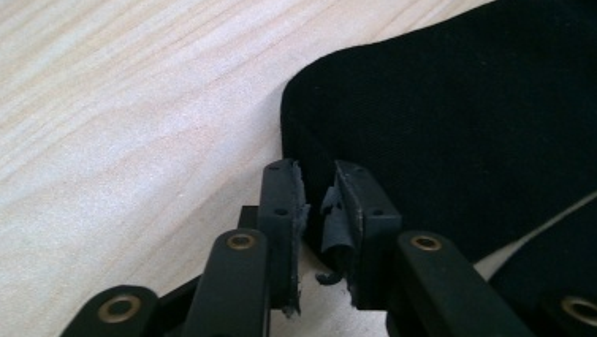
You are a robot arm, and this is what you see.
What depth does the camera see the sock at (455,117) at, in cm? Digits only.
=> 11.6
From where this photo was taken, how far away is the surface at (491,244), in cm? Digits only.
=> 10.4
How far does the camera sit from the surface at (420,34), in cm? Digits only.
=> 14.0
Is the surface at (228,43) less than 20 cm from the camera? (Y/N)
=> Y
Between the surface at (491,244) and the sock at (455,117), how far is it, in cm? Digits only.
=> 4.2
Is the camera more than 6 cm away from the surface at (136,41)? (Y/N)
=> Y
